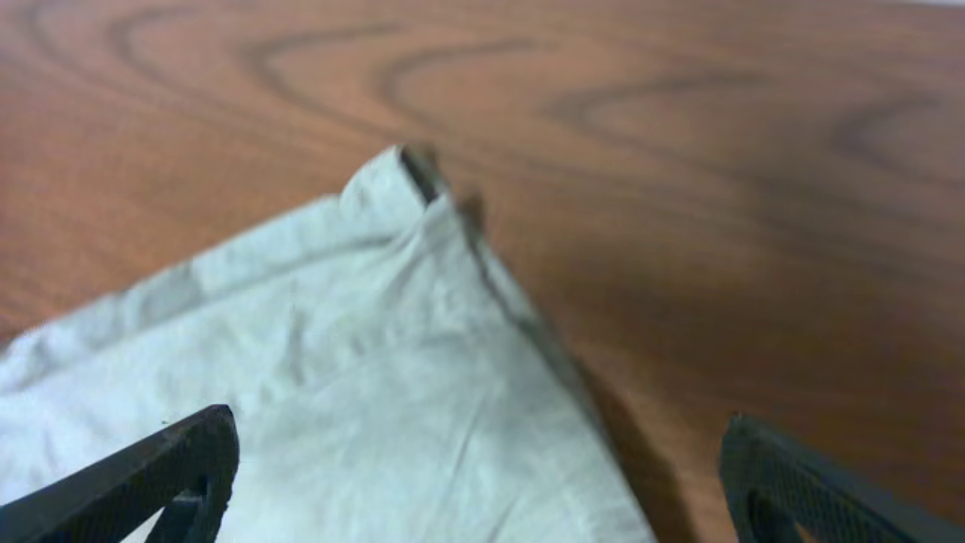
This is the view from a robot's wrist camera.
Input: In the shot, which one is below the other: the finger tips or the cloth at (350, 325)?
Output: the finger tips
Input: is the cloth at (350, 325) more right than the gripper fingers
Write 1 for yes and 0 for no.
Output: 0
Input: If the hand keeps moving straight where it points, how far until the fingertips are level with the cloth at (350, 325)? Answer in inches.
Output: ~5.1 in
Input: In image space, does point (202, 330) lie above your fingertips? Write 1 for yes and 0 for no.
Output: 1
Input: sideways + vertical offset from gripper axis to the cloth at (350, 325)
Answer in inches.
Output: 2.4 in to the left, then 2.0 in down
